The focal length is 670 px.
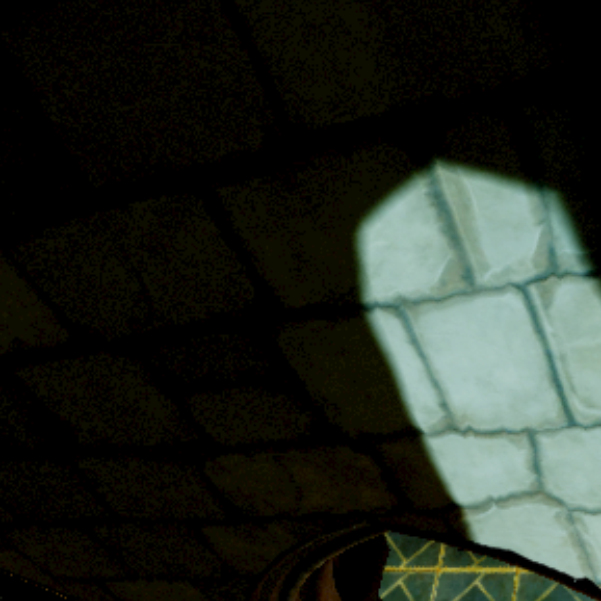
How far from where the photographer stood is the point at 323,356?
78.3 inches

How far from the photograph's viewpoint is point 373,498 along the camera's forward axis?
2367 millimetres

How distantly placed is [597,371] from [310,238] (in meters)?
0.83

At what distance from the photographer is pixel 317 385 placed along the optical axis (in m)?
2.08

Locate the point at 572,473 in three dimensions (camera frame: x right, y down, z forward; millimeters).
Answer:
(847, 538, 1933)

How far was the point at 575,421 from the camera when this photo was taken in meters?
1.80

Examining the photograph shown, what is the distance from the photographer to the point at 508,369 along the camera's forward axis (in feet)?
5.77

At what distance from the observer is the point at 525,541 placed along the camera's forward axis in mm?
2249

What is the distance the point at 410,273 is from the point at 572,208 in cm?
45

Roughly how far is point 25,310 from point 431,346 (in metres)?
1.31

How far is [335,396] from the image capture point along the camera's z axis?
6.82 feet

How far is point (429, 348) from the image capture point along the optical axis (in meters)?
1.81

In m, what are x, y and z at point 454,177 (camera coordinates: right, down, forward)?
(0.35, -0.27, 1.45)

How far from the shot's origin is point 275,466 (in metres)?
2.46

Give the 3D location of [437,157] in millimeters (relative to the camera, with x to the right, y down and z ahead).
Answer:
(312, -318, 1447)
